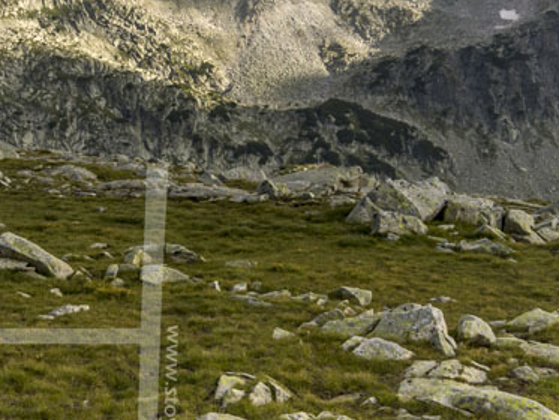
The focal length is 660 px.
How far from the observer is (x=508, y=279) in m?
34.9

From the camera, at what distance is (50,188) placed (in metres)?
57.8

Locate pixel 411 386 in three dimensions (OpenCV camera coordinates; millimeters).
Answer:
(3693, 5024, 19485)

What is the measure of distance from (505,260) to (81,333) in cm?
2591

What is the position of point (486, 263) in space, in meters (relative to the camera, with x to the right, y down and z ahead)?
(11.48, 2.96, 38.41)

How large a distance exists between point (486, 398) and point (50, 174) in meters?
54.1

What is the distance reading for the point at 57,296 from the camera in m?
27.3

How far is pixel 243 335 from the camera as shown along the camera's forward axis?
23.7 metres

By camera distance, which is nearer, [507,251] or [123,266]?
[123,266]

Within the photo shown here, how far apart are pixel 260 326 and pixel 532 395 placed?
9560mm

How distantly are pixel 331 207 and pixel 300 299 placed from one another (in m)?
23.7

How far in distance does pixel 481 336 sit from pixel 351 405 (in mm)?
7367

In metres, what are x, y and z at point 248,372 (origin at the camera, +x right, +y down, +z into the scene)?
(-1.00, 4.83, 19.77)

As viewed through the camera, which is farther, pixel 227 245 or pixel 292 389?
pixel 227 245

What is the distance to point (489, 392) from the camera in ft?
60.5

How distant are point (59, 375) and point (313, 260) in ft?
67.6

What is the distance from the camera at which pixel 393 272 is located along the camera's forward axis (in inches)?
1394

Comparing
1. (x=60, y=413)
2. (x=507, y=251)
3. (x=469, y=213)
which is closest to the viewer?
(x=60, y=413)

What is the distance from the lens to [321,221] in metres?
49.4

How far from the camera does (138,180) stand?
2437 inches

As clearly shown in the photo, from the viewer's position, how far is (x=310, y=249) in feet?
134

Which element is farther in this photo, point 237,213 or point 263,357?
point 237,213

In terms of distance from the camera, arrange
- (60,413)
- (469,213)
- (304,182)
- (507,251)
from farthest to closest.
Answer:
(304,182) > (469,213) > (507,251) > (60,413)
